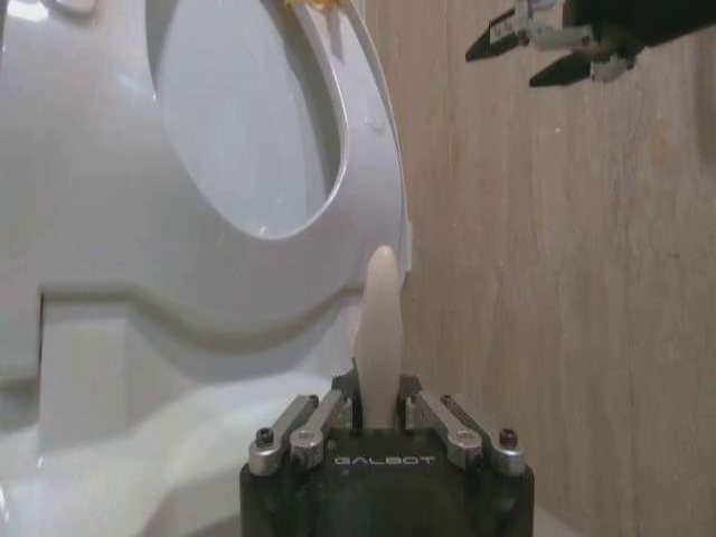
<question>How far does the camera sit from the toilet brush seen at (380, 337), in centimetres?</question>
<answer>17.3 centimetres</answer>
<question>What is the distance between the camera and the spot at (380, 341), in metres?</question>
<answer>0.172 metres</answer>
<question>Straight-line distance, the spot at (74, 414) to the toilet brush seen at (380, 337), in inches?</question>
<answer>7.0 inches</answer>
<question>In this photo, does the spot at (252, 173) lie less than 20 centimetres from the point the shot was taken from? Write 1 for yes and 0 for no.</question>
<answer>0</answer>
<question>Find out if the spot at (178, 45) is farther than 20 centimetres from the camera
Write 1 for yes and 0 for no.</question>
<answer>1</answer>
